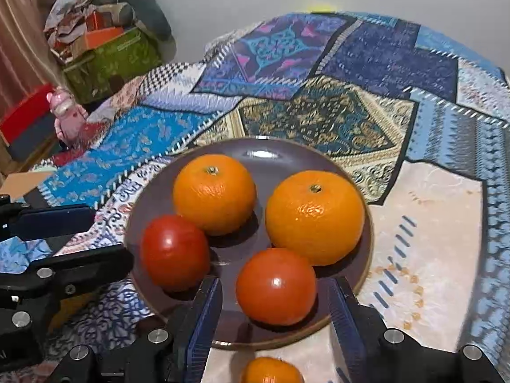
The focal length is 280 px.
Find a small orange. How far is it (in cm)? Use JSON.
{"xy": [213, 190], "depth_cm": 18.4}
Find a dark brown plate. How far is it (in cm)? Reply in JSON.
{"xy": [272, 160], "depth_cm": 25.1}
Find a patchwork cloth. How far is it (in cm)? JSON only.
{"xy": [427, 126], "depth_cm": 27.4}
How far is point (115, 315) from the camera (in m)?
0.171
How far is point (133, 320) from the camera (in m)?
0.168
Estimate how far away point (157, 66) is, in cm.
138.4
